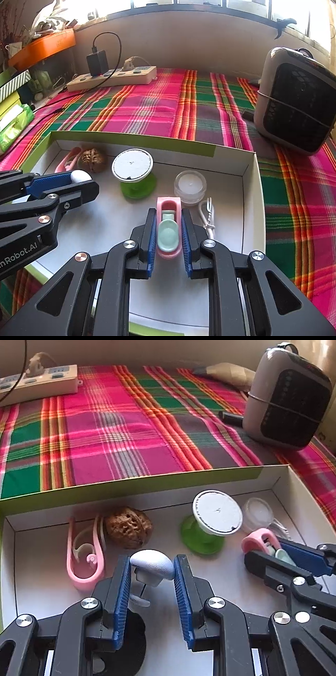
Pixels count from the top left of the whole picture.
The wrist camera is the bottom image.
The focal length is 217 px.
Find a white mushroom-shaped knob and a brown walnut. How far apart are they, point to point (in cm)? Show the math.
White mushroom-shaped knob: pixel (153, 566), depth ≈ 10.7 cm
Brown walnut: pixel (128, 527), depth ≈ 12.4 cm
Difference in the image plane ≈ 2.3 cm
Depth difference = 12.4 - 10.7 = 1.7 cm
Distance = √(difference in the image plane² + depth difference²) = √(2.3² + 1.7²) = 2.9 cm
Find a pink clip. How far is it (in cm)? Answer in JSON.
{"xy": [84, 556], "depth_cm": 11.8}
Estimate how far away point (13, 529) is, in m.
0.128
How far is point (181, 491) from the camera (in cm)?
15.5
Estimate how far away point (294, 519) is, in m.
0.175
